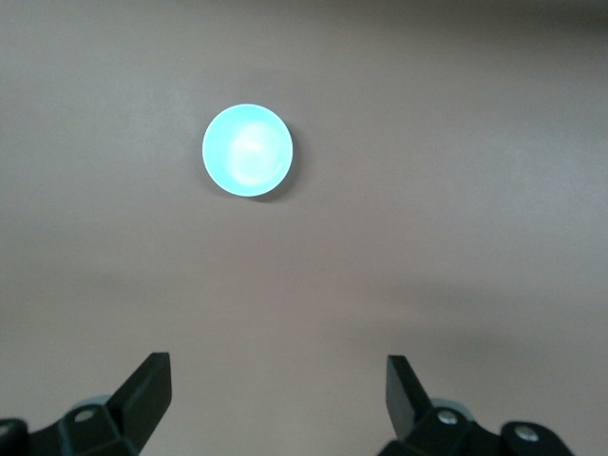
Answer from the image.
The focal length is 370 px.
- lateral/vertical alignment correction for the blue bowl at <246, 150>
A) left 2.7 inches; up 5.0 inches
B) right 2.7 inches; up 5.0 inches
C) right 2.7 inches; down 5.0 inches
D) left 2.7 inches; down 5.0 inches
- A)
- Along the gripper's pointing direction, how far is the fingertip plane from the blue bowl at <246, 150>?
A) 7.0 inches
B) 14.4 inches
- B)
